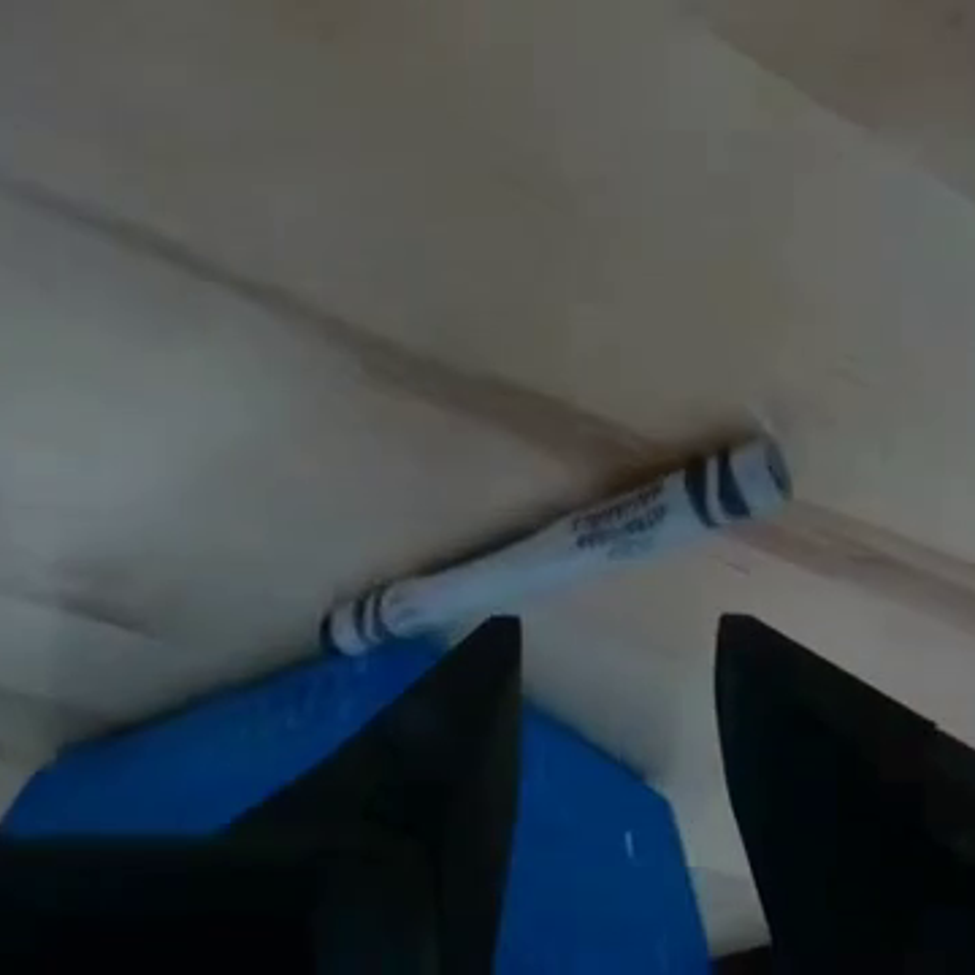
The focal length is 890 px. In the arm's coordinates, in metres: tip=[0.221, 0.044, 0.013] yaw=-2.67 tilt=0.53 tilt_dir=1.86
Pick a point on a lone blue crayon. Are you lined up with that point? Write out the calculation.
Lone blue crayon: at (561, 551)
Spot straight below the gripper: (633, 550)
Error right in the picture ≈ -0.009 m
Error up in the picture ≈ -0.003 m
Picture right, in the arm's axes = (cos(yaw), sin(yaw)) = (cos(-2.67), sin(-2.67)) = (-0.891, -0.454)
Picture up, in the arm's axes = (-sin(yaw), cos(yaw)) = (0.454, -0.891)
Move = error right · picture right + error up · picture up = -0.009 · (-0.891, -0.454) + (-0.003) · (0.454, -0.891) = (0.007, 0.007) m
Goal = tip + move = (0.221, 0.044) + (0.007, 0.007) = (0.228, 0.051) m
Distance to move = √(0.007² + 0.007²) = 0.010 m
Lined up (within 0.02 m)? 0.010 < 0.02, so yes
